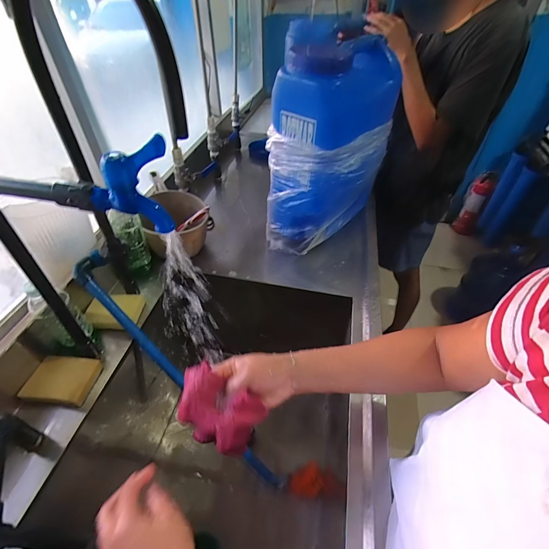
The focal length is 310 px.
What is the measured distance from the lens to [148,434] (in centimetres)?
84.8

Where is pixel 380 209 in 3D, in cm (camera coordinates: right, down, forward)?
(39.5, -24.1, 114.6)

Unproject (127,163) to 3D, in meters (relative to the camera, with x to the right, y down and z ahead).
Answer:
(-0.138, -0.104, 0.288)

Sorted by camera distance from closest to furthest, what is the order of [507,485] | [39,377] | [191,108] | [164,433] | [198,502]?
[507,485] < [39,377] < [198,502] < [164,433] < [191,108]

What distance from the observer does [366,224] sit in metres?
0.894

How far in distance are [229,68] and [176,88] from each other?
3.561ft

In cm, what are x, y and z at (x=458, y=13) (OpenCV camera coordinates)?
(59.5, -84.2, 99.1)

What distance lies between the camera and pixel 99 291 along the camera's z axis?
1.922ft

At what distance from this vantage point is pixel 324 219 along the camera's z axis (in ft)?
2.428

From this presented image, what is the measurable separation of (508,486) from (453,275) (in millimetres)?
2014

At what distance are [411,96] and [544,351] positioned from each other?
0.846m

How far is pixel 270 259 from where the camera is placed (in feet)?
2.598

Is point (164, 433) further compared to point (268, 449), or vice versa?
point (164, 433)

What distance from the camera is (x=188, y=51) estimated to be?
109.7 cm

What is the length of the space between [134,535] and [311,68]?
0.687 meters

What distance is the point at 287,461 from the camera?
2.484ft

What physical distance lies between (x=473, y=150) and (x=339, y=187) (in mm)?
599

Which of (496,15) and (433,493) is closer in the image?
(433,493)

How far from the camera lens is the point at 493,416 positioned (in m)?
0.241

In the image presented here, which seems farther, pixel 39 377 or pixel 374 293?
pixel 374 293

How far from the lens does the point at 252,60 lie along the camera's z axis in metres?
1.598

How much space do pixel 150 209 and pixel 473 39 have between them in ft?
3.112

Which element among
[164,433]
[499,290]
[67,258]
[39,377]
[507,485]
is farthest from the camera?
[499,290]
